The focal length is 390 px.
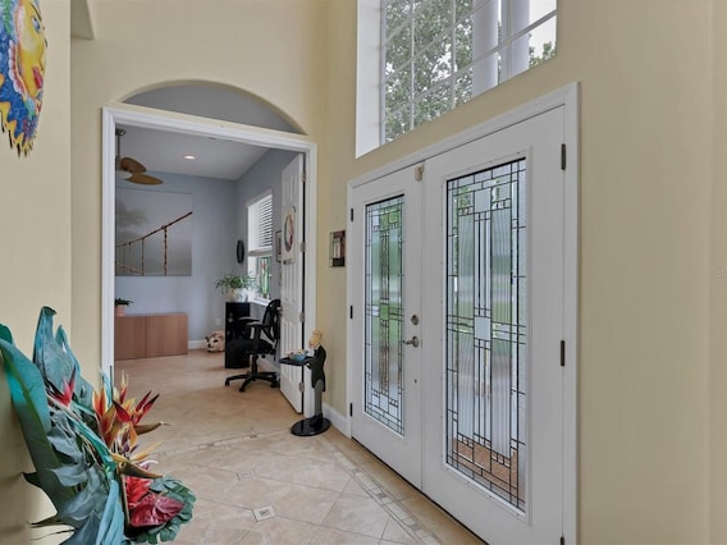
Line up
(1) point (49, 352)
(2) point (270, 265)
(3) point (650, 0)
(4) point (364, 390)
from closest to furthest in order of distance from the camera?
(1) point (49, 352) < (3) point (650, 0) < (4) point (364, 390) < (2) point (270, 265)

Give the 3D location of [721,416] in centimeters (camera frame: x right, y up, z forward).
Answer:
(102, -41, 116)

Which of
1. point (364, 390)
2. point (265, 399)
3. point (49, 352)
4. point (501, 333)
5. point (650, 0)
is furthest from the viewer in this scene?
point (265, 399)

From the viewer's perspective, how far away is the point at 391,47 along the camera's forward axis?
10.0 feet

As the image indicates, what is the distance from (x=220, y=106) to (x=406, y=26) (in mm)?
2206

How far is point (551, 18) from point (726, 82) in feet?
3.16

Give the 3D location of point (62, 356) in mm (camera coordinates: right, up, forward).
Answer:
(-762, -211, 972)

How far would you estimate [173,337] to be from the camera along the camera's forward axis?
6138mm

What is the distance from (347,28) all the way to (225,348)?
4.17 m

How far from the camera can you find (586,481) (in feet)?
4.98

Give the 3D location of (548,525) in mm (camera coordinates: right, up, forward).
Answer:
(755, -1034, 1638)

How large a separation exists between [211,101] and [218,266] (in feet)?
11.8

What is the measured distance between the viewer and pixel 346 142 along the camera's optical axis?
322 centimetres

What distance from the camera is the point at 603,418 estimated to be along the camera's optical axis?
1466 mm

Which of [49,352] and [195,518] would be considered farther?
[195,518]

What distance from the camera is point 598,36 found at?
4.90 feet

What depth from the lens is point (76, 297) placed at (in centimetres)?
259

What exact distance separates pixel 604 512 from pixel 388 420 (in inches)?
57.5

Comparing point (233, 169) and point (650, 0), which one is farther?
point (233, 169)

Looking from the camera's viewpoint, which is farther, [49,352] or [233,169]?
[233,169]

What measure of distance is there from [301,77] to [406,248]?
6.43ft

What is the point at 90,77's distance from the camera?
2.62 meters

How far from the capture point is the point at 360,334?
3.01 m
